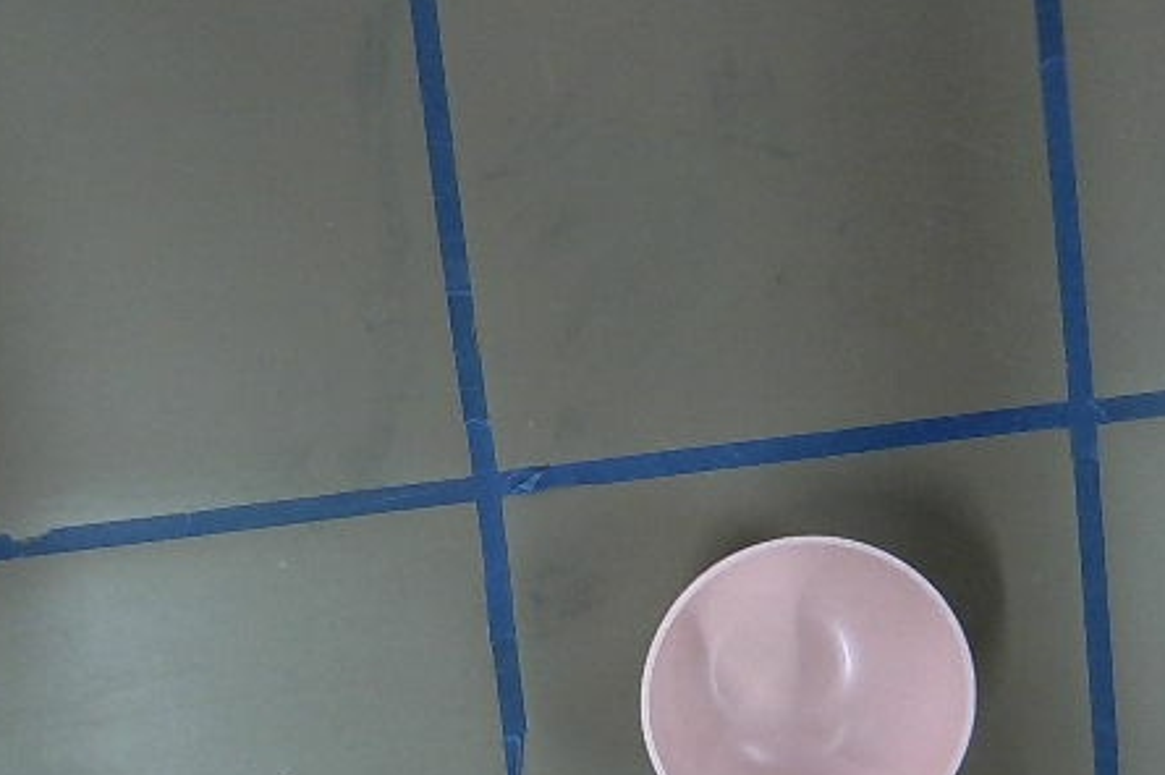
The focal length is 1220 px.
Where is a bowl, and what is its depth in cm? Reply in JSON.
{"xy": [807, 679], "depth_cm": 48.5}
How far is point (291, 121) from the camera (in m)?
0.465
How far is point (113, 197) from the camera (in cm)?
46.8
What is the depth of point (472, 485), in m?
0.481
